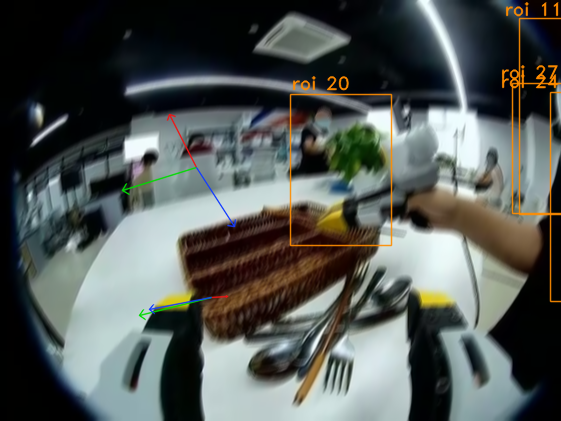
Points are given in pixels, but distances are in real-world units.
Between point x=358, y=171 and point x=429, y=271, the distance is 22.4 inches.
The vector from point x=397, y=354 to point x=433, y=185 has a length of 8.1 inches.
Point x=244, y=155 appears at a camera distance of 200.6 inches.
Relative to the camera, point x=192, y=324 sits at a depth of 2.8 inches.
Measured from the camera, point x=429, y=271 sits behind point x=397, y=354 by 5.0 inches.
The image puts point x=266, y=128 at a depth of 199.7 inches.
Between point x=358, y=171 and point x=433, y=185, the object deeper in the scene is point x=358, y=171.
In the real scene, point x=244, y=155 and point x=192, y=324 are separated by 217.9 inches, point to point.
